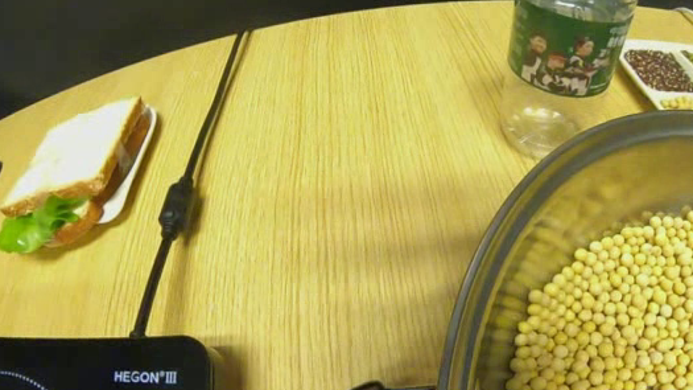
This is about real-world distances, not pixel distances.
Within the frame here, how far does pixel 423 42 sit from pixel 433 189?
172 millimetres

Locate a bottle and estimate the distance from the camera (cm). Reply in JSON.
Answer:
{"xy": [573, 7], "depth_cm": 15.1}

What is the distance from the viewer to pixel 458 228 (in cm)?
20.8

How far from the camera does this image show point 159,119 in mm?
318

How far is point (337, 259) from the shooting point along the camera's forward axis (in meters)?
0.208

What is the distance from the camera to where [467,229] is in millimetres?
207

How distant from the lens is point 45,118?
1.280 ft

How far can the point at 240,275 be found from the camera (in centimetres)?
21.2

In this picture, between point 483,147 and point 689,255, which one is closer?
point 689,255

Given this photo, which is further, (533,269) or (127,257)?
(127,257)

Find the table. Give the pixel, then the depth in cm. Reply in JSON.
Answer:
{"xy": [342, 150], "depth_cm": 25.7}

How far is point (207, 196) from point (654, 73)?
1.129 feet

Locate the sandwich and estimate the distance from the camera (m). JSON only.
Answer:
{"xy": [78, 163], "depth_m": 0.252}

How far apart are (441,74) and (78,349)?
29.9 centimetres

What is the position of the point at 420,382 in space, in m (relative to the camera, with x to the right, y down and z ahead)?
(0.030, 0.091, 0.162)

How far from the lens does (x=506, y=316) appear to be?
15.1cm

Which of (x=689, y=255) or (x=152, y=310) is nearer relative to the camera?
(x=689, y=255)

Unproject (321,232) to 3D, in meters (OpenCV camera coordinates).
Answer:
(-0.013, 0.022, 0.220)

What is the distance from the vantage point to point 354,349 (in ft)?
0.576

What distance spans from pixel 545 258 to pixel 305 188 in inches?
5.45
